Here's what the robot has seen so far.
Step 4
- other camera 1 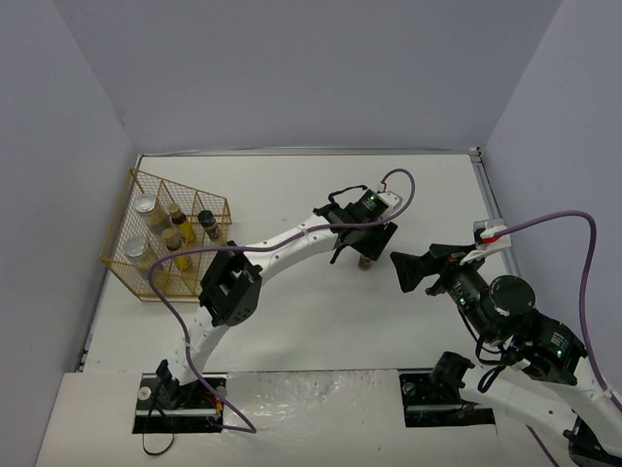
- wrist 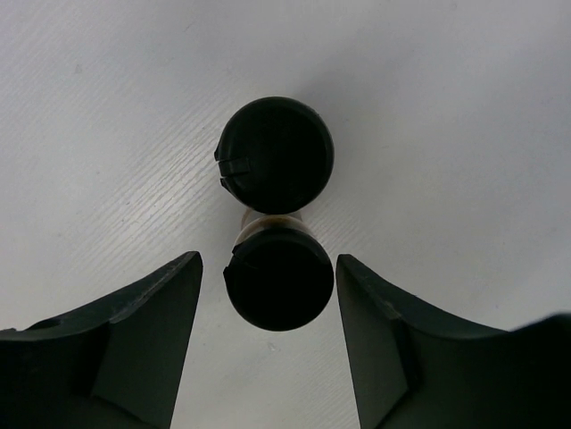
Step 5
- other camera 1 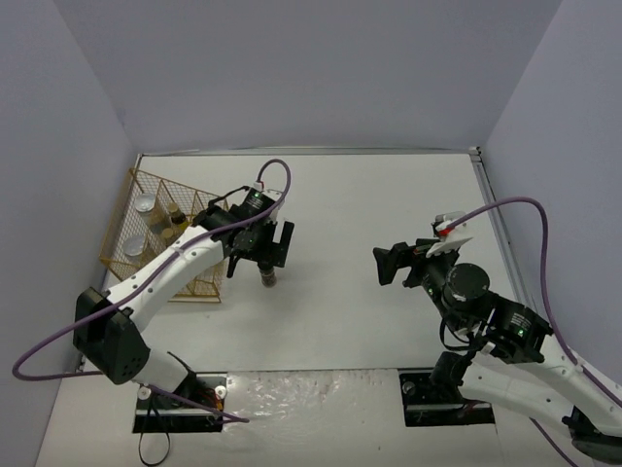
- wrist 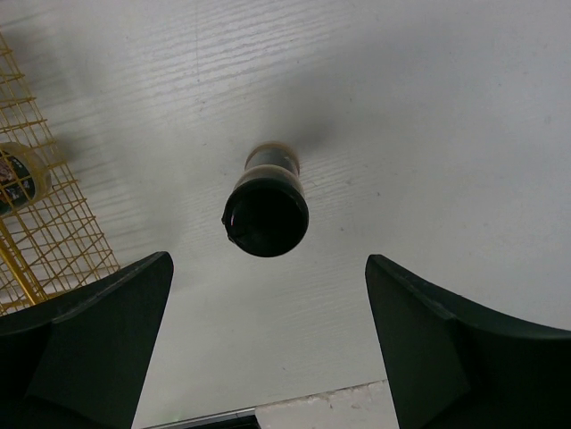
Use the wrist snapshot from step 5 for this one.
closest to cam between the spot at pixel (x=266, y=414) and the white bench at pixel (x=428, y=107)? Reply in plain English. Of the spot at pixel (x=266, y=414) and the white bench at pixel (x=428, y=107), the one in front from the camera's view is the white bench at pixel (x=428, y=107).
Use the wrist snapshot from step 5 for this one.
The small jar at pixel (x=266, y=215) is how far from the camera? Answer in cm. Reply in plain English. The small jar at pixel (x=266, y=215) lies at roughly 16.5cm from the camera.
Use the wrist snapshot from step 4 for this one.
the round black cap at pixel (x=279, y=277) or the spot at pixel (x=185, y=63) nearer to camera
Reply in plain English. Looking at the round black cap at pixel (x=279, y=277) and the spot at pixel (x=185, y=63), the camera sits closer to the round black cap at pixel (x=279, y=277).
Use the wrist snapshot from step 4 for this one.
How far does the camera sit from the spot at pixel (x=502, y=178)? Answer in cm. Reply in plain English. The camera is separated from the spot at pixel (x=502, y=178) by 23.4cm.
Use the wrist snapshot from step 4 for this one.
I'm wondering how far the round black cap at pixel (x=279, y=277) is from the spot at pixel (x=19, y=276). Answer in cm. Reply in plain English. Measured point to point, the spot at pixel (x=19, y=276) and the round black cap at pixel (x=279, y=277) are 19.6cm apart.
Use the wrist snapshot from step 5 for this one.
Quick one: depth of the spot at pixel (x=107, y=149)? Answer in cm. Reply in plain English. The distance from the camera to the spot at pixel (x=107, y=149) is 25.7cm.
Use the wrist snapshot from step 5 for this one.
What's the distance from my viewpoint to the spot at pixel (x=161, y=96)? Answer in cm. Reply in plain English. The distance from the camera to the spot at pixel (x=161, y=96) is 24.3cm.
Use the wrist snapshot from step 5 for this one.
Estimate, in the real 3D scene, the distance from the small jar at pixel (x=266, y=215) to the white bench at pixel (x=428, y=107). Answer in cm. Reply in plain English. A straight line from the small jar at pixel (x=266, y=215) to the white bench at pixel (x=428, y=107) would be 15.7cm long.
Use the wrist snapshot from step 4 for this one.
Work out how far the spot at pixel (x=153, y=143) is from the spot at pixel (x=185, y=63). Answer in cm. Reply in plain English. Going straight from the spot at pixel (x=153, y=143) to the spot at pixel (x=185, y=63) covers 5.1cm.
